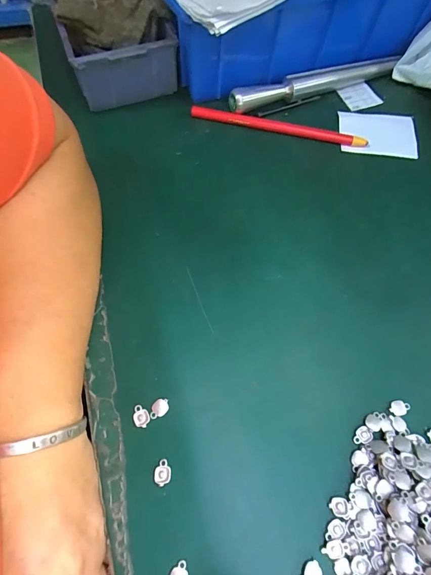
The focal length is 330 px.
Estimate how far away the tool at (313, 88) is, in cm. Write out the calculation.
Opposite edges: (228, 103), (396, 63)
Real size parallel to the image plane ≈ 17.6 cm
Size in the image = √((396 − 228)² + (103 − 63)²) = 173 px
Depth = focal length × real size ÷ size in the image = 330 × 17.6 ÷ 173 = 33.6 cm
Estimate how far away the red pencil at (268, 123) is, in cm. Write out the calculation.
Opposite edges: (190, 110), (368, 144)
Real size parallel to the image plane ≈ 17.4 cm
Size in the image = √((368 − 190)² + (144 − 110)²) = 181 px
Depth = focal length × real size ÷ size in the image = 330 × 17.4 ÷ 181 = 31.7 cm
